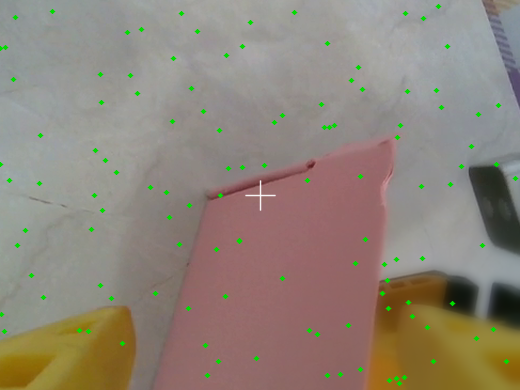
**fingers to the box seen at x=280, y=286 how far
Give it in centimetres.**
roughly 7.9 centimetres

